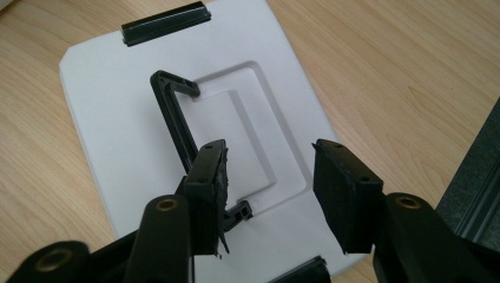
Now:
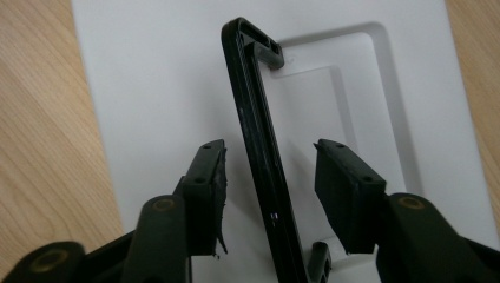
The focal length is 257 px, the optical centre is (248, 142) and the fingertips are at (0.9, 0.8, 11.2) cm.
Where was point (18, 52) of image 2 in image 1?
[23, 115]
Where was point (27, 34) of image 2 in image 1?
[29, 103]
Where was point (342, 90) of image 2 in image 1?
[241, 103]
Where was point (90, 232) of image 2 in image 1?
[85, 234]
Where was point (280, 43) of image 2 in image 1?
[195, 81]
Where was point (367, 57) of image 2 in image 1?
[252, 81]
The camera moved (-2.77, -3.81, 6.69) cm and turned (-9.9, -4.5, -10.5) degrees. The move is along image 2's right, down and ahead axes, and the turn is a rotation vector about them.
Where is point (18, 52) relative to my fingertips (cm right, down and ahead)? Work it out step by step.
Match in image 1: (23, 115)
Lens distortion: small
With the camera's turn undone = (23, 115) rotated by (9.9, 4.5, 10.5) degrees = (59, 33)
Shift in x = 59 - 18 = 41 px
Pixels from centre = 59 - 248 = -189 px
Depth = (focal length * move right - pixels from centre * move ahead) / shift = (257 * (-2.77) - (-189) * 6.69) / 41 = (-711.89 - (-1264.41)) / 41 = 552.52 / 41 = 13.5 cm
Right of the camera = (x - centre x) * depth / focal length = (18 - 248) * 13.5 / 257 = -12.1 cm
Down from the camera = (y - centre y) * depth / focal length = (52 - 142) * 13.5 / 257 = -4.7 cm
From the fingertips = (right, down, depth) - fingertips = (-12.1, -4.7, 13.5) - (0.9, 0.8, 11.2) = (-13.0, -5.5, 2.3) cm
Between the fingers? no
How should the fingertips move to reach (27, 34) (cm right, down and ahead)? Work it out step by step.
Match in image 1: (29, 103)
Lens distortion: small
With the camera's turn undone = (29, 103) rotated by (9.9, 4.5, 10.5) degrees = (66, 22)
Shift in x = 66 - 27 = 39 px
Pixels from centre = 66 - 248 = -182 px
Depth = (focal length * move right - pixels from centre * move ahead) / shift = (257 * (-2.77) - (-182) * 6.69) / 39 = (-711.89 - (-1217.58)) / 39 = 505.69 / 39 = 13.0 cm
Right of the camera = (x - centre x) * depth / focal length = (27 - 248) * 13.0 / 257 = -11.2 cm
Down from the camera = (y - centre y) * depth / focal length = (34 - 142) * 13.0 / 257 = -5.5 cm
From the fingertips = (right, down, depth) - fingertips = (-11.2, -5.5, 13.0) - (0.9, 0.8, 11.2) = (-12.1, -6.3, 1.8) cm
Between the fingers? no
